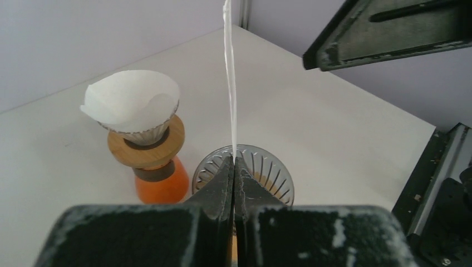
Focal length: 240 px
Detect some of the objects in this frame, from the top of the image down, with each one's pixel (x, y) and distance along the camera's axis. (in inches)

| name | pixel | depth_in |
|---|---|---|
| round wooden collar | [158, 156] | 11.8 |
| orange coffee carafe | [161, 177] | 13.6 |

